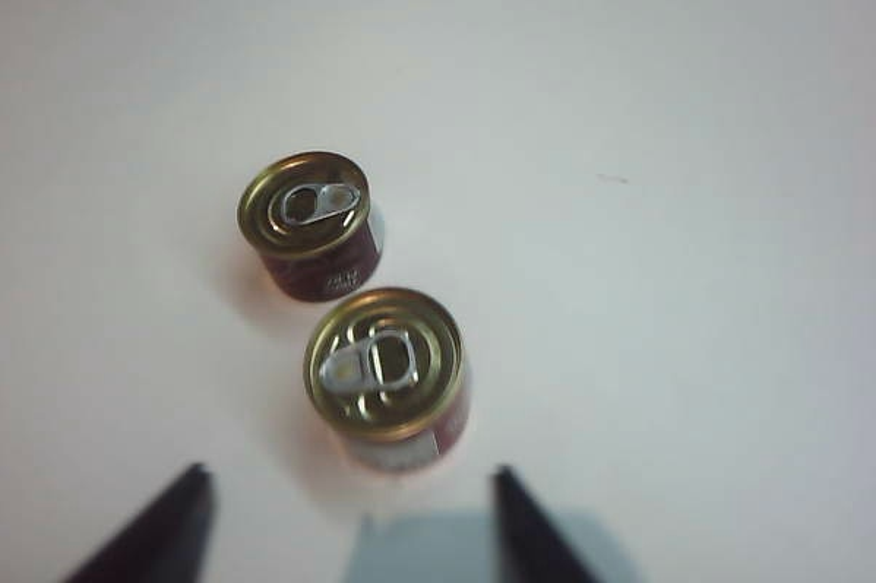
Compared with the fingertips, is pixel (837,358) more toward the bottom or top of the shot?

top

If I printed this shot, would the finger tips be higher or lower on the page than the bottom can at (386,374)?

lower

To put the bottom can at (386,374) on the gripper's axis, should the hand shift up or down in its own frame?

down

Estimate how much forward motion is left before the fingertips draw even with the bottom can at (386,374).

0.100m

